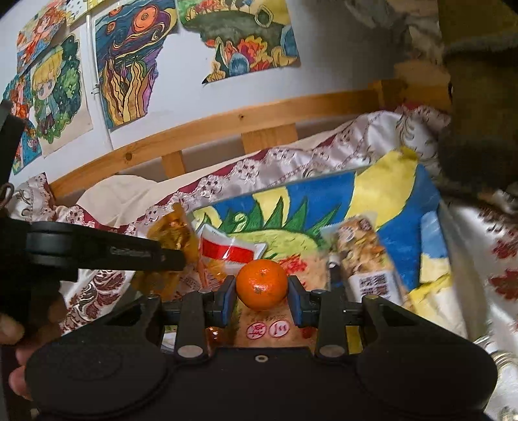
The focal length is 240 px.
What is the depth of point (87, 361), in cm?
4.2
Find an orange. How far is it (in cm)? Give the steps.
Pixel: (261, 281)
Edges: (261, 259), (261, 310)
Apparent span = 310 - 259 = 51 px
True span ≈ 2.9 cm
Distance from the camera = focal length × true span / apparent span = 240 × 2.9 / 51 = 13.6 cm
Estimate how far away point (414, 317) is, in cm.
6.8
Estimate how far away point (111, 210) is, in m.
0.474
